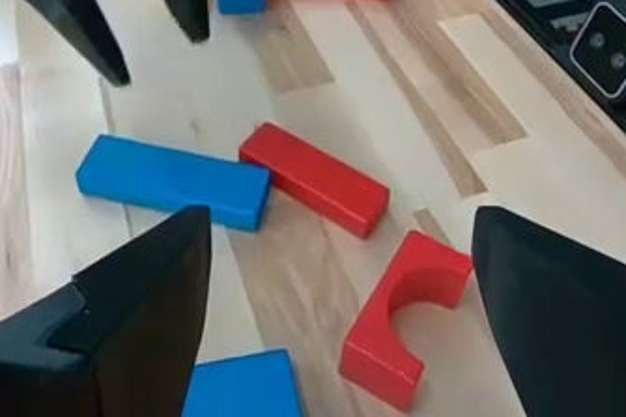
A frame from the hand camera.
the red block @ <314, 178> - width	2.7 cm
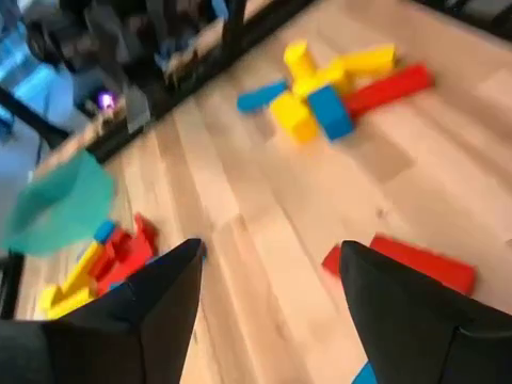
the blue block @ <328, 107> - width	3.2 cm
